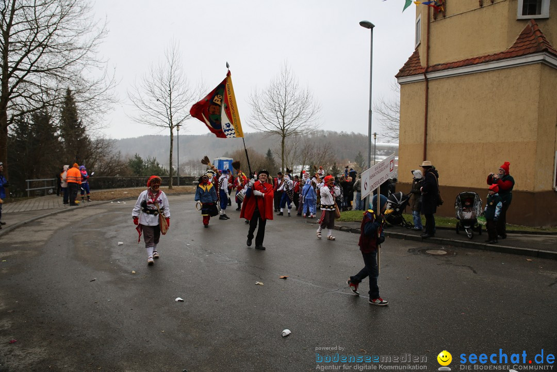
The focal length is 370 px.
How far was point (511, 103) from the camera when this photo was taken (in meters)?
11.9

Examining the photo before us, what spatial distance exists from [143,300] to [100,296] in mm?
704

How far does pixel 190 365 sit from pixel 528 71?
12.7 meters

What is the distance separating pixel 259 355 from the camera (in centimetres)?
395

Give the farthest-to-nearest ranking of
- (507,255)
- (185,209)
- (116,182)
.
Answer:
(116,182), (185,209), (507,255)

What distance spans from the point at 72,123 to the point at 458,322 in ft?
86.9

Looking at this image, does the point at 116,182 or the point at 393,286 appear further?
the point at 116,182

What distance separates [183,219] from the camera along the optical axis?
48.3ft

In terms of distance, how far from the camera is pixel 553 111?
1192cm

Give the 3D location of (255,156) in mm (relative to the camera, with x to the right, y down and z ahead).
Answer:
(-3686, -4578, 58875)

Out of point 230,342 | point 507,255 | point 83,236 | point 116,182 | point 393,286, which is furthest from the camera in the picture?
point 116,182

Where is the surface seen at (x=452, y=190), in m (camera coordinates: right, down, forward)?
(6.20, 0.17, 13.36)

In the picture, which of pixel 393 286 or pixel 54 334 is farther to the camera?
pixel 393 286

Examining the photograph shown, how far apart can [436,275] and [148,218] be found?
19.0 ft

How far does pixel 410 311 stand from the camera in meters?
5.12

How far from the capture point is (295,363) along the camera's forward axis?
379 cm

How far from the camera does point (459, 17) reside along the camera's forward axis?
524 inches

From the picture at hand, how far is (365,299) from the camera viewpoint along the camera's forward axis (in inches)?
224

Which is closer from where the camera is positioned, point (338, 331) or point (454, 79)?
point (338, 331)

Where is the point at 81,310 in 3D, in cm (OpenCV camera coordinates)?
(-270, 170, 513)

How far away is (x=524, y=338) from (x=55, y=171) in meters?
33.2

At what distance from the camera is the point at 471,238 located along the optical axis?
9.85 metres

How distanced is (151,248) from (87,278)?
1478 mm
